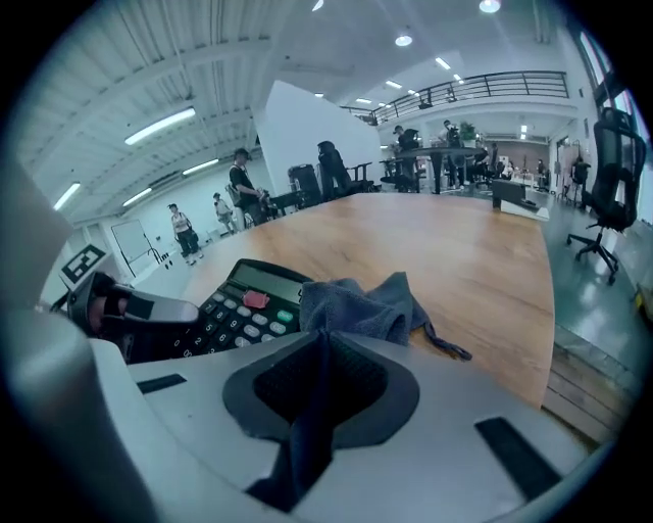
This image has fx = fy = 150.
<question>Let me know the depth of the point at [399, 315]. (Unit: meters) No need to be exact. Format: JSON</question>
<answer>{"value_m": 0.12}</answer>
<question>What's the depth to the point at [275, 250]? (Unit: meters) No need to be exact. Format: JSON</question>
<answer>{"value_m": 0.39}</answer>
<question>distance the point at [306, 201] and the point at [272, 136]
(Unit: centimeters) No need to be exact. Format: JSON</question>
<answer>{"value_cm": 205}</answer>
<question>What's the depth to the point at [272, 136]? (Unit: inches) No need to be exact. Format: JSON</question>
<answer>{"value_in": 99}</answer>
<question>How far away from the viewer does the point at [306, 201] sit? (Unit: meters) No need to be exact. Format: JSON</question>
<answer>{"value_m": 1.80}</answer>
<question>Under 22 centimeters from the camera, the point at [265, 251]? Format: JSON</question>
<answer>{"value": false}</answer>
